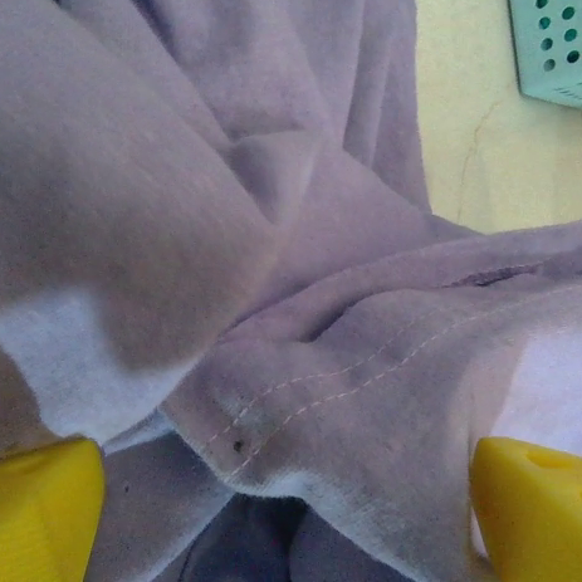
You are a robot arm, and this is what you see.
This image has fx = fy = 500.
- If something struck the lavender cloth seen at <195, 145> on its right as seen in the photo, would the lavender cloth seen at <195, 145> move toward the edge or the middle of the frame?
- The edge.
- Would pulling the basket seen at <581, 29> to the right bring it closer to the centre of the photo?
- No.
